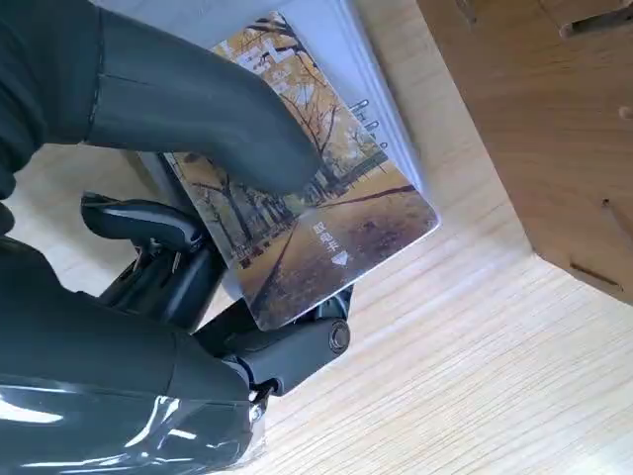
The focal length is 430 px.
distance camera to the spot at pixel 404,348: 20.9 cm
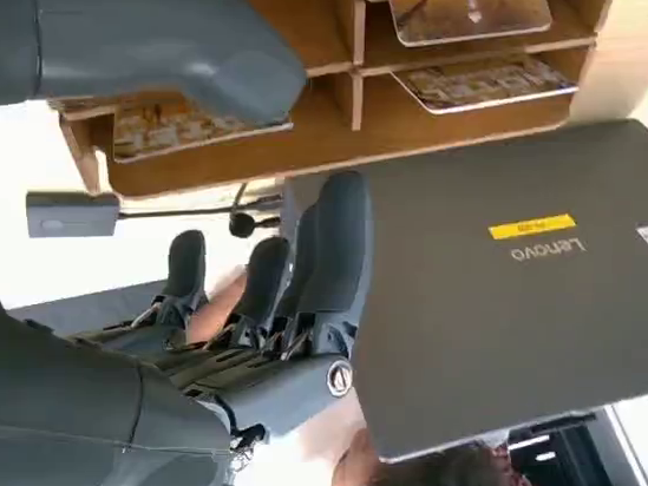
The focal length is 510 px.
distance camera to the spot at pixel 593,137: 50.5 cm
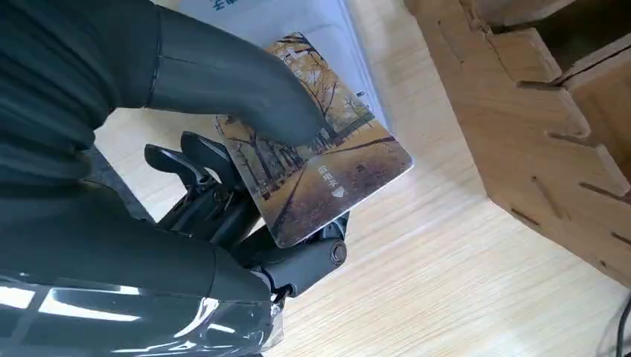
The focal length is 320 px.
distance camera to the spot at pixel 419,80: 22.1 cm
